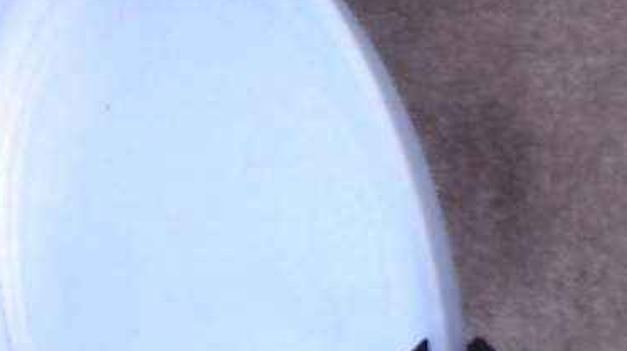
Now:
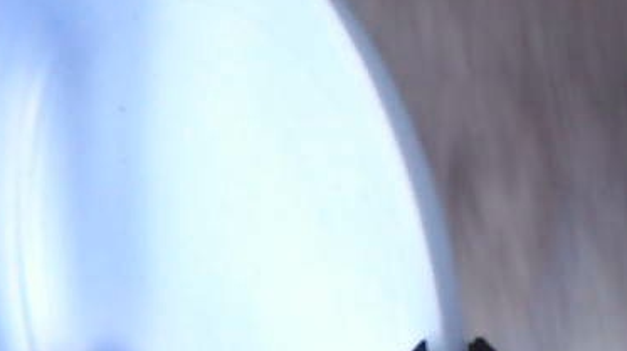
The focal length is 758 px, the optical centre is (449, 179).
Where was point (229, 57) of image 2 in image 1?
[120, 54]
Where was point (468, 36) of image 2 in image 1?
hidden
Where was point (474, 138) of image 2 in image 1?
hidden
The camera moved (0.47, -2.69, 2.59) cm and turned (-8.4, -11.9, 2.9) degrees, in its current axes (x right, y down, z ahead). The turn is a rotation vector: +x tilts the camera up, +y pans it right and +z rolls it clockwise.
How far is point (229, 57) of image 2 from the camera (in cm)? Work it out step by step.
Match in image 1: (120, 54)
Lens distortion: small
Corrected for the turn = (120, 54) rotated by (8.4, 11.9, -2.9) degrees = (278, -39)
Parallax in y = -39 − 57 = -96 px
Pixels from centre = -39 − 179 = -218 px
Depth = (focal length × move down − pixels from centre × move ahead) ÷ parallax = (758 × (-2.69) − (-218) × 2.59) ÷ (-96) = (-2039.02 − (-564.62)) ÷ (-96) = -1474.4 ÷ (-96) = 15.4 cm
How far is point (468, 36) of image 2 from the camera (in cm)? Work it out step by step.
Match in image 1: hidden, so can't triangulate
Estimated depth ≈ 20.5 cm
